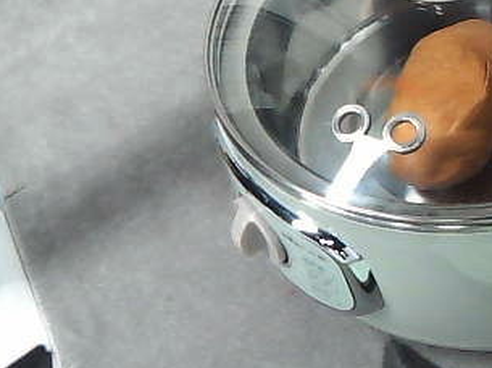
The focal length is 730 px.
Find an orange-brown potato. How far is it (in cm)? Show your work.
Location: (457, 81)
Opposite edges: (428, 187), (480, 21)
Span in pixels = √((480 − 428)² + (187 − 21)²) = 174 px
Physical span ≈ 8.6 cm
Depth = focal length × physical span ÷ span in pixels = 730 × 8.6 ÷ 174 = 36.1 cm
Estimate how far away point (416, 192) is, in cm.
37.2
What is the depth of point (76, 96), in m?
0.587
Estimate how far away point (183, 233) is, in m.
0.477
